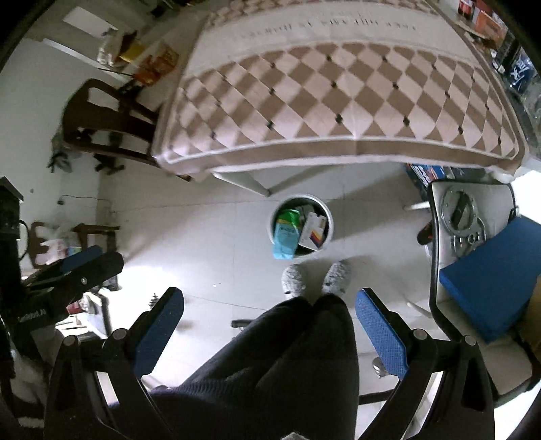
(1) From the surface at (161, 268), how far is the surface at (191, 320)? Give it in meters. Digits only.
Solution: 0.432
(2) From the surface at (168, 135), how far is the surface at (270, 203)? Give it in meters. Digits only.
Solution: 0.727
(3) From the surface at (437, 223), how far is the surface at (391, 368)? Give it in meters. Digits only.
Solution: 0.595
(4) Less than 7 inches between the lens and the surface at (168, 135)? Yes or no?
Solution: No.
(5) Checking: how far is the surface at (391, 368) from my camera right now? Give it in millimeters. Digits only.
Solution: 69
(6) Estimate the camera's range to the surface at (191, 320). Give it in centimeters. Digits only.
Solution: 123.8
